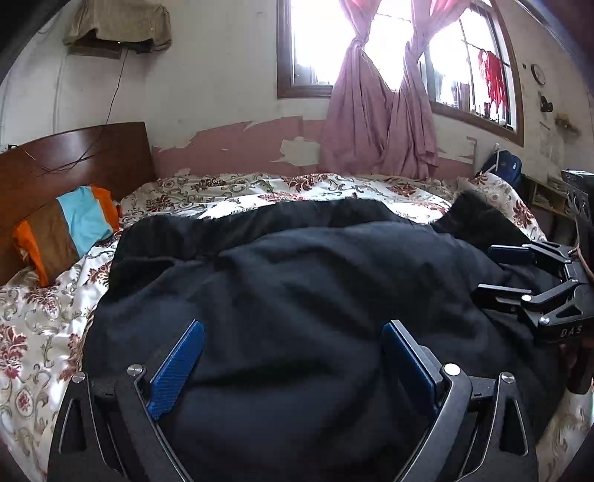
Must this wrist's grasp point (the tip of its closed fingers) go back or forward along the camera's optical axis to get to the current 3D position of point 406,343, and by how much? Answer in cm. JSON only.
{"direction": "back", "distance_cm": 4.8}

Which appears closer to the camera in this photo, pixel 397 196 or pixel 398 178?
pixel 397 196

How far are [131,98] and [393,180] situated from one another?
1.579 m

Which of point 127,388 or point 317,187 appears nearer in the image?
point 127,388

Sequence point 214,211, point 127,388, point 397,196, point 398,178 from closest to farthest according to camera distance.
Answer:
point 127,388, point 214,211, point 397,196, point 398,178

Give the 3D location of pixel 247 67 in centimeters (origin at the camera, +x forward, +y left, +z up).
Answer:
(91.3, 25.4, 104.6)

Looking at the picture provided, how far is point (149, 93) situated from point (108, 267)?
4.140ft

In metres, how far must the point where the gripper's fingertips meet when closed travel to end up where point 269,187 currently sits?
0.837

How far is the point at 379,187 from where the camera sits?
88.1 cm

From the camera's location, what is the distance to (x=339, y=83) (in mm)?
908

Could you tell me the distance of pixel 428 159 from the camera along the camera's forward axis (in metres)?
1.001

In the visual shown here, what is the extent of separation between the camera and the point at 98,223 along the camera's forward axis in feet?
1.976

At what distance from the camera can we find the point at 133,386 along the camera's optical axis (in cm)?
5.2

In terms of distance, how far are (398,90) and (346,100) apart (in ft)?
1.027

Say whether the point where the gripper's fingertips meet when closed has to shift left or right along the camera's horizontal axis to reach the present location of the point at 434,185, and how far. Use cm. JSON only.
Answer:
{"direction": "right", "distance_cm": 65.8}

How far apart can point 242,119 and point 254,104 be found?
0.104 m

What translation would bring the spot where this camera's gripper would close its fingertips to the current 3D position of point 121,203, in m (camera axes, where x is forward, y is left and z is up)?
(0.715, 0.823, 0.293)

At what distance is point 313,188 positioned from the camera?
0.879m

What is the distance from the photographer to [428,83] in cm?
84.2

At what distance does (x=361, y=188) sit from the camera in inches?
33.99

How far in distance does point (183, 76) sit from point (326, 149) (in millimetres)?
986

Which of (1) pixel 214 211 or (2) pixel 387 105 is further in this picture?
(2) pixel 387 105

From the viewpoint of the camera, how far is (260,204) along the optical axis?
55.9cm

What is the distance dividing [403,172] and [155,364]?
1285 mm

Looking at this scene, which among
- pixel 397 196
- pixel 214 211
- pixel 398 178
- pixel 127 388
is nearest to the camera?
pixel 127 388

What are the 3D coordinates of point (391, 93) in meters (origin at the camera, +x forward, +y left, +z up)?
(0.902, -0.523, 0.876)

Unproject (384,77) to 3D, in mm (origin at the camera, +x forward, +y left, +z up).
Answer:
(887, -502, 990)
